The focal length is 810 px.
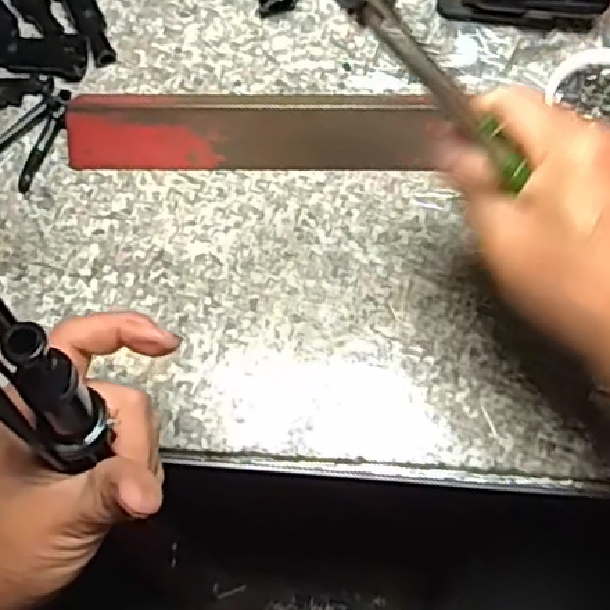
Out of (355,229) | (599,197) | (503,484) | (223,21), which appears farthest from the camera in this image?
(223,21)

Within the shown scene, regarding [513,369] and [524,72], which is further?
[524,72]

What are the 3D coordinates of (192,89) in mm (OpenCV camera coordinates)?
(-67, -129, 470)

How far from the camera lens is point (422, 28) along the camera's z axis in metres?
0.49

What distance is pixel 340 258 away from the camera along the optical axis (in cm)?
43.2

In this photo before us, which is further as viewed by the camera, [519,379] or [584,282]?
[519,379]

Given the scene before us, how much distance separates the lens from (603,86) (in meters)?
0.45

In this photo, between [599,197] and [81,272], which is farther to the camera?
[81,272]

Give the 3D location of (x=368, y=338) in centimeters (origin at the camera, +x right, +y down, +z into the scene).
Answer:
(3.2, 1.6, 41.6)

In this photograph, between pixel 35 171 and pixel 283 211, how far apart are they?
0.467ft

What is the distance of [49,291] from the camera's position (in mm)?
424

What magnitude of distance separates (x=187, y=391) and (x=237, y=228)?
3.68 inches

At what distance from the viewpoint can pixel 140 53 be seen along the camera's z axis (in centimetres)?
47.7

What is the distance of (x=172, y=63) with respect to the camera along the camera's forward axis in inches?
18.75

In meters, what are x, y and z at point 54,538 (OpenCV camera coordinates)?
(-0.089, 0.082, 0.292)

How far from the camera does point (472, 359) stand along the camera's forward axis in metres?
0.41

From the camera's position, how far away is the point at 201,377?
0.41 meters

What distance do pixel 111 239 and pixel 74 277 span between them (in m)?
0.03

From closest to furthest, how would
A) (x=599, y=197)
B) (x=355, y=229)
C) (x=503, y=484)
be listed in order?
(x=599, y=197)
(x=503, y=484)
(x=355, y=229)

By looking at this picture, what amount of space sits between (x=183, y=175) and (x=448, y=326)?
167 millimetres

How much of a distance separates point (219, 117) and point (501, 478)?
0.771ft

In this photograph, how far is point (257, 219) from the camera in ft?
1.45

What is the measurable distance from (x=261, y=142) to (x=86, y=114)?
97 mm
